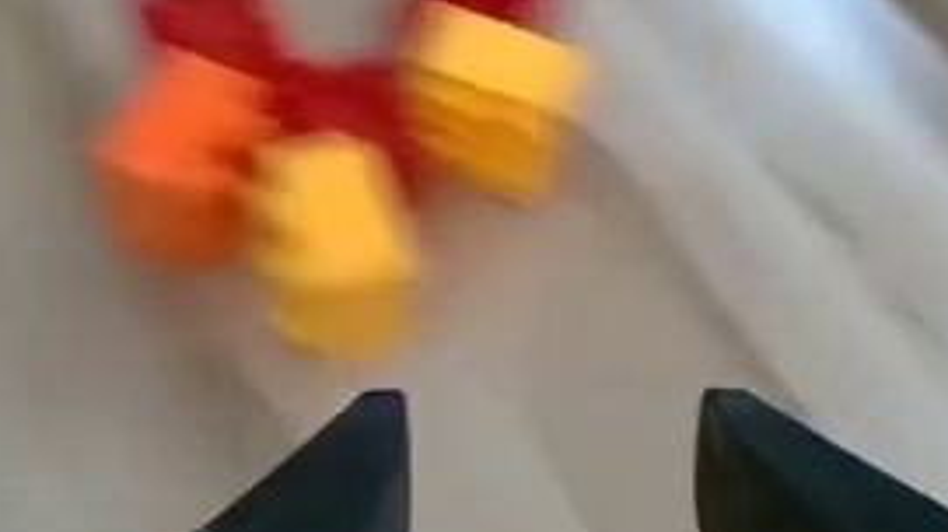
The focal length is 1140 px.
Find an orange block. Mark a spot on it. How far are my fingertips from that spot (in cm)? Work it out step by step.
Where the fingertips would meet: pixel (581, 452), depth ≈ 10.9 cm
Orange block: pixel (169, 152), depth ≈ 22.0 cm
Ahead = object depth − fingertip depth = 22.0 − 10.9 = 11.1 cm
Right of the fingertips ≈ -6.9 cm
Down from the fingertips ≈ -3.9 cm
Distance = √(ahead² + right² + down²) = √(11.1² + (-6.9)² + (-3.9)²) = 13.6 cm
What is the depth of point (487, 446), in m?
0.228
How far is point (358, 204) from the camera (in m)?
0.217
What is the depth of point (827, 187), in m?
0.276
